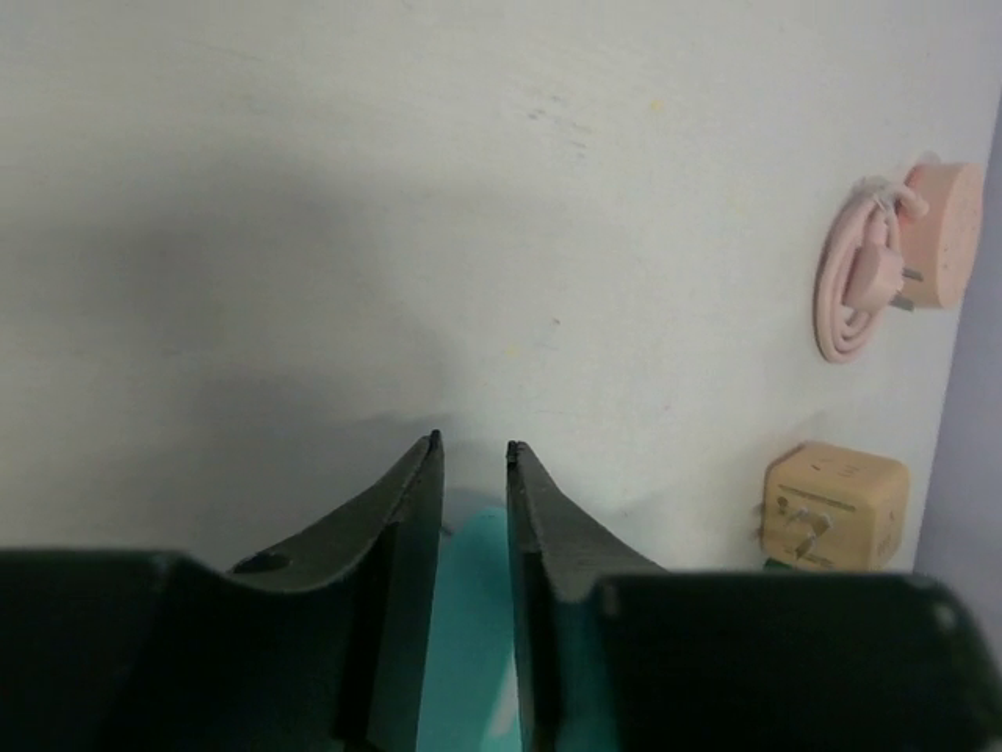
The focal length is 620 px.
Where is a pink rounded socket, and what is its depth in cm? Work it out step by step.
Pixel: (941, 238)
Opposite edges: (941, 165), (941, 306)
Size in pixels = 306 - 165 = 141 px
Physical size ~ 9.4 cm
Distance from the camera = focal length * physical size / size in pixels = 620 * 9.4 / 141 = 41.3 cm
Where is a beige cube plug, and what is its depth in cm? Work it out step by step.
Pixel: (833, 513)
Opposite edges: (764, 501), (904, 515)
Size in pixels = sqrt((904 - 764)**2 + (515 - 501)**2) = 141 px
Physical size ~ 7.3 cm
Distance from the camera = focal length * physical size / size in pixels = 620 * 7.3 / 141 = 32.1 cm
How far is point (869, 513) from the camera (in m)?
0.303
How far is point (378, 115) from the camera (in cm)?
15.3
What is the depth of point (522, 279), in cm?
19.5
